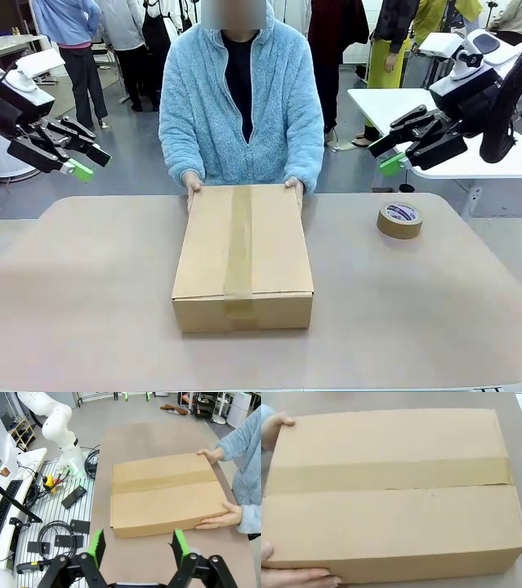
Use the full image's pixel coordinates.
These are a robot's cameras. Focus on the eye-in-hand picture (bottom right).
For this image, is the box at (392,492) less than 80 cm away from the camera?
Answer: yes
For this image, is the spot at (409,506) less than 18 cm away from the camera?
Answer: no
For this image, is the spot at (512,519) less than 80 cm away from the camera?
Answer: yes
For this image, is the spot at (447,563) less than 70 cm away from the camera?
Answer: yes
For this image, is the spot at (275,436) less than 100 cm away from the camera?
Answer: yes
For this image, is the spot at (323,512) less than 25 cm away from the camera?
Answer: no
